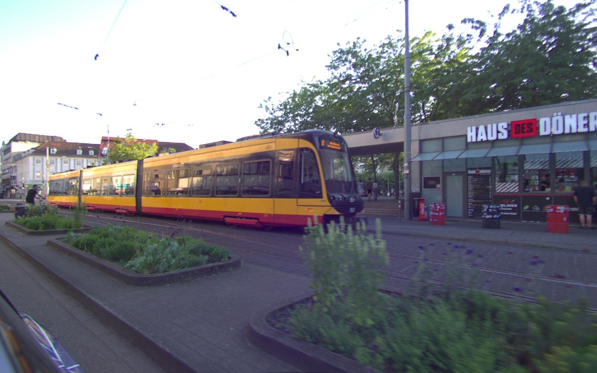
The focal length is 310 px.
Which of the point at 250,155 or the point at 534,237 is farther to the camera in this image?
the point at 250,155

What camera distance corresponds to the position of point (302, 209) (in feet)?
31.7

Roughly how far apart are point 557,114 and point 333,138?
9.40 metres

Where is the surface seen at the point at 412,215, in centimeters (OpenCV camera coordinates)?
(569, 139, 1493)

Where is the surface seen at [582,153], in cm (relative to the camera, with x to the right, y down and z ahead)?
(1101, -118, 1184)

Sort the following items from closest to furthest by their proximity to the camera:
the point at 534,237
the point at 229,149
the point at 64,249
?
the point at 64,249
the point at 534,237
the point at 229,149

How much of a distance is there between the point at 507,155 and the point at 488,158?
27.5 inches

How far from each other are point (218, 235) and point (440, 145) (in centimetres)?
1150

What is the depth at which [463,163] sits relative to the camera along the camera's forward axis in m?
14.4

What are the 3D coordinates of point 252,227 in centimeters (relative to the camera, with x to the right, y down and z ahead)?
(-159, 156, 1174)

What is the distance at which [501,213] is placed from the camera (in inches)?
440

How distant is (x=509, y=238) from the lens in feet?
27.2

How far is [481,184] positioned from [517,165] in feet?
5.02

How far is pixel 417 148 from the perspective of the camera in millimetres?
15794

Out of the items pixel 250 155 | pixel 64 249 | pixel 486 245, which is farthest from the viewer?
pixel 250 155

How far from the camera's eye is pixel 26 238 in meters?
9.15

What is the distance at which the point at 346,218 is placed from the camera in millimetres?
9935

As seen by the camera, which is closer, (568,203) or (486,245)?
(486,245)

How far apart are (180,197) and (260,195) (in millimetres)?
5404

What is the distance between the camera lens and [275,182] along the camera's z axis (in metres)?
11.1

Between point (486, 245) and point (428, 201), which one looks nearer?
point (486, 245)

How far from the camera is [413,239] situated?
8.97 m

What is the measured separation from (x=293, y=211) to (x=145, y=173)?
11126 millimetres
